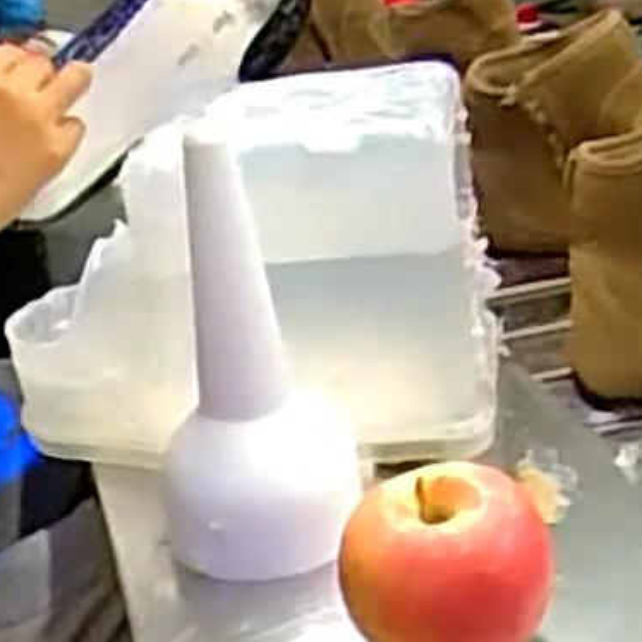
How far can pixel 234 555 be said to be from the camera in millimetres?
566

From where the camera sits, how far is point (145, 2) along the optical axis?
0.893 m

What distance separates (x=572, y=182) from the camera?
75.6cm

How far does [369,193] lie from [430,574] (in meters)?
0.205

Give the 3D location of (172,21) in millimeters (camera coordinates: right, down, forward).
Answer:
(-100, -202, 902)

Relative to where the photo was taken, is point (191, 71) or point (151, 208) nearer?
point (151, 208)

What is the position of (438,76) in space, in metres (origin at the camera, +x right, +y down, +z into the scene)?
(0.058, -0.120, 0.666)

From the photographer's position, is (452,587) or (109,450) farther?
(109,450)

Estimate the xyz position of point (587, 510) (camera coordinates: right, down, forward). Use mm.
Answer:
(120, 85, 600)

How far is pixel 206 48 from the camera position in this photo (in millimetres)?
926

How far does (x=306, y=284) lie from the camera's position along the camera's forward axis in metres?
0.630

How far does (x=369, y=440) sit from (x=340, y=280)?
0.263ft

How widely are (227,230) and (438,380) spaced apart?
5.95 inches

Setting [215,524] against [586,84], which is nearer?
[215,524]

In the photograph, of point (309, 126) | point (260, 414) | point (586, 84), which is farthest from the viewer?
point (586, 84)

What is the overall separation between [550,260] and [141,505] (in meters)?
0.427

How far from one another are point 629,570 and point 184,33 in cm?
51.8

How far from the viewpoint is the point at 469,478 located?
484mm

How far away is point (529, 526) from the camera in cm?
47.0

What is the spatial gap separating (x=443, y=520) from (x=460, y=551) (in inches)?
0.78

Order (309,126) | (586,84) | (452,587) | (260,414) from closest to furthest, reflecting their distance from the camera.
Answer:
1. (452,587)
2. (260,414)
3. (309,126)
4. (586,84)

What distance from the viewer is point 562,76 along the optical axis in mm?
894

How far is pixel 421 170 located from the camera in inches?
23.19
